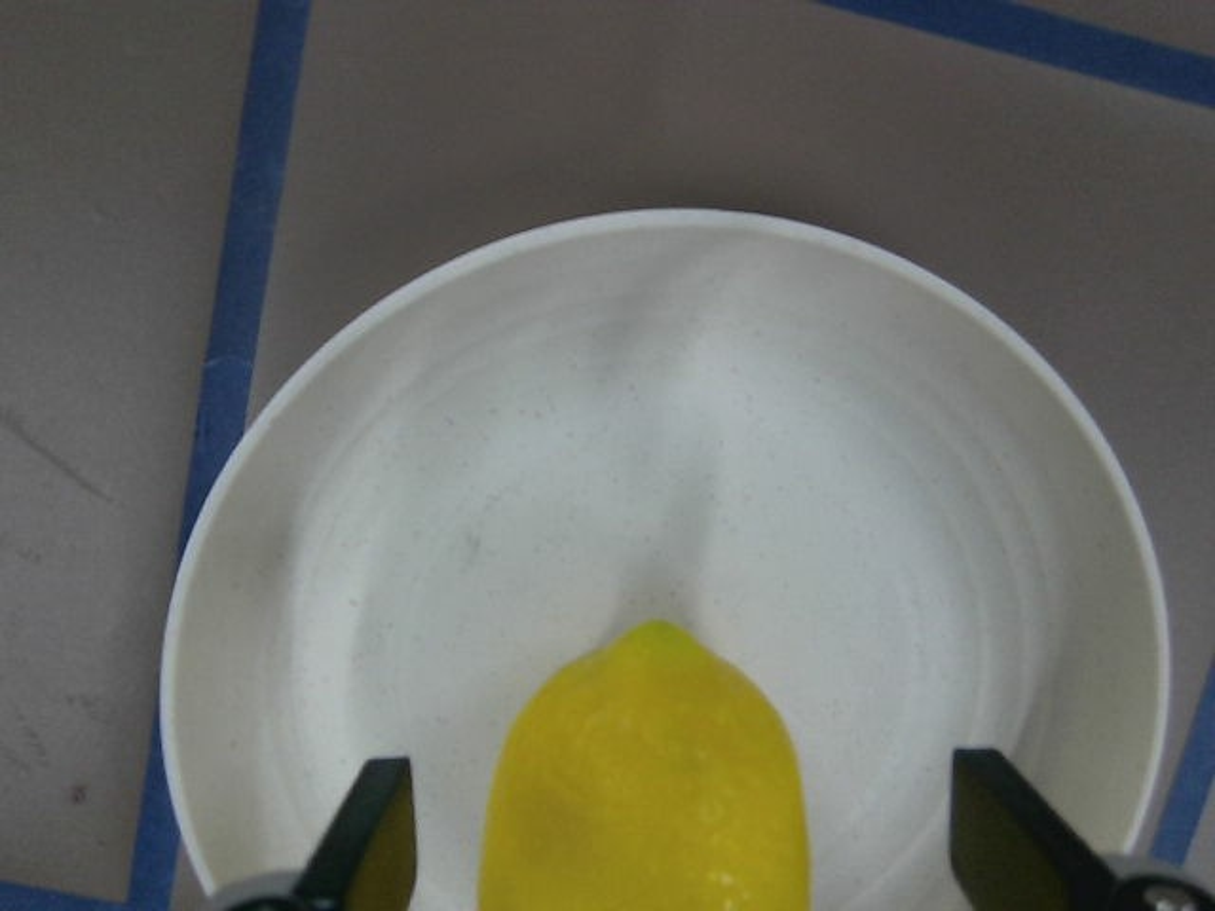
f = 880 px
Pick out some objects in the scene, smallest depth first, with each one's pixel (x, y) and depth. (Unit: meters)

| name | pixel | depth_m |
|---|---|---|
| yellow lemon | [648, 773] | 0.144 |
| white bowl | [805, 450] | 0.189 |

